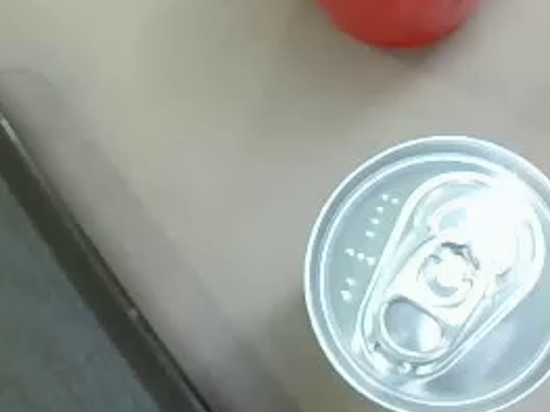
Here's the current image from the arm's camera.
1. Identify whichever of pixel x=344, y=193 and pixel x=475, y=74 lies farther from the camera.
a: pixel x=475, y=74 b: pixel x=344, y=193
a
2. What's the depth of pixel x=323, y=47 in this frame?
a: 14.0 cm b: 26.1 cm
b
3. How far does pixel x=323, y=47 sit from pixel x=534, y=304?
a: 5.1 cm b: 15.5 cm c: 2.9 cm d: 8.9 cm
b
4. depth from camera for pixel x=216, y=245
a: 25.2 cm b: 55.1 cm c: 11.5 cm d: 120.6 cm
a
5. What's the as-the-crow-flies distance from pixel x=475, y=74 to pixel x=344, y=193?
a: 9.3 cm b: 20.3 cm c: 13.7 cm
c
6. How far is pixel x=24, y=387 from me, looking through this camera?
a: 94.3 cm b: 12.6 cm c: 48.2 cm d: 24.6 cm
d
